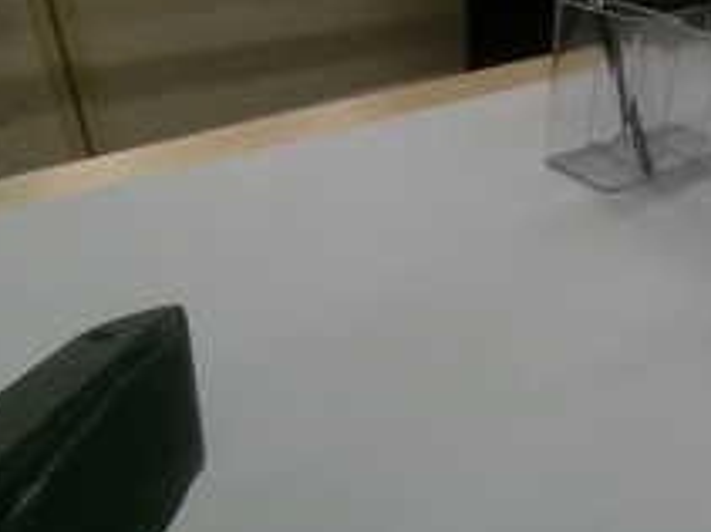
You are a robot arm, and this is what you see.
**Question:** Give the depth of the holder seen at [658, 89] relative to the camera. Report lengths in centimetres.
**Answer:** 39 cm, roughly.

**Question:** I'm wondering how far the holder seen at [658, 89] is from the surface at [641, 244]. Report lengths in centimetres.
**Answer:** 9 cm

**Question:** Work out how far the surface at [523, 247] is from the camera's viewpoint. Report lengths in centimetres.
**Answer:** Estimated at 37 cm.

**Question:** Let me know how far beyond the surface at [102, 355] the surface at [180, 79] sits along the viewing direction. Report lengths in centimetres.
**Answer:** Roughly 151 cm farther from the camera.

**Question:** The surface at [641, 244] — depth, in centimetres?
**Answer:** The surface at [641, 244] sits about 36 cm away.

